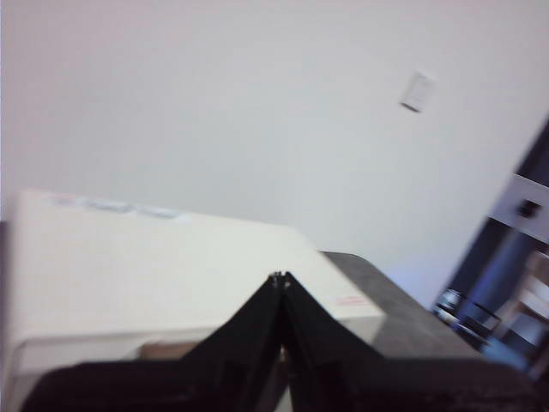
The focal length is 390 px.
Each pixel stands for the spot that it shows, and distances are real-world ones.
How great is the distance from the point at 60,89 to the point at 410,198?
984 millimetres

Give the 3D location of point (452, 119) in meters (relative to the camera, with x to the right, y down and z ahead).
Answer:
(0.501, -0.255, 1.146)

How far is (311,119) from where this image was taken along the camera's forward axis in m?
0.90

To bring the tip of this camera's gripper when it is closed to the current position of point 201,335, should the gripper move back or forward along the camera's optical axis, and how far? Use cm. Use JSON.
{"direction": "forward", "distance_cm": 17.5}

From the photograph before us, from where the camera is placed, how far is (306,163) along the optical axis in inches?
37.34

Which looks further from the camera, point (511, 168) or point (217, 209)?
point (511, 168)

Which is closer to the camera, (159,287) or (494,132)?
(159,287)

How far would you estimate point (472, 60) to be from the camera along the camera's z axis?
107.0 cm

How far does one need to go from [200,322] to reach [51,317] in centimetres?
10.0

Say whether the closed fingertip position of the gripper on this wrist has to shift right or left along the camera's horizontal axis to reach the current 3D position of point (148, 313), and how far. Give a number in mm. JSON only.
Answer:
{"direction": "left", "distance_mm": 98}

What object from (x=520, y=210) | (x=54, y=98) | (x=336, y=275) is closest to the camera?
(x=336, y=275)

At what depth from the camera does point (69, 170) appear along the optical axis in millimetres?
689

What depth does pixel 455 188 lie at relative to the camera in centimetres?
132.6

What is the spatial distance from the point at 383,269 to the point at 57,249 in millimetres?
1174

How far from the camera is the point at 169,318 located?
11.40 inches

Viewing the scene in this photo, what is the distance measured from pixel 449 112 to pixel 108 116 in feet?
2.97

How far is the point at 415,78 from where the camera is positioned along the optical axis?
1.00 m

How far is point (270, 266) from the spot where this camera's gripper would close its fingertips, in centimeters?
31.0

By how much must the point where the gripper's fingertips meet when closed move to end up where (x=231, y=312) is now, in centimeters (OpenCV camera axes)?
(-4.3, 5.9, 20.3)

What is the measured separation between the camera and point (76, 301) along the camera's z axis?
26.6cm

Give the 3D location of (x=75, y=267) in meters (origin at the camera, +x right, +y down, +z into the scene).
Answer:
(-0.156, 0.046, 0.297)

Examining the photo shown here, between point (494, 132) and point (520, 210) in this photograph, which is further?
point (520, 210)

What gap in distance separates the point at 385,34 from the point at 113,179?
667 millimetres

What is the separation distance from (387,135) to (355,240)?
0.34m

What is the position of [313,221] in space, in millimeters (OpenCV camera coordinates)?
(88, 42, 1058)

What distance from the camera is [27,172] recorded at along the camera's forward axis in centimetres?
65.9

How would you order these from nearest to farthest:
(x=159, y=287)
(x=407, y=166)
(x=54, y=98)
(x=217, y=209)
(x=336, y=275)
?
1. (x=159, y=287)
2. (x=336, y=275)
3. (x=54, y=98)
4. (x=217, y=209)
5. (x=407, y=166)
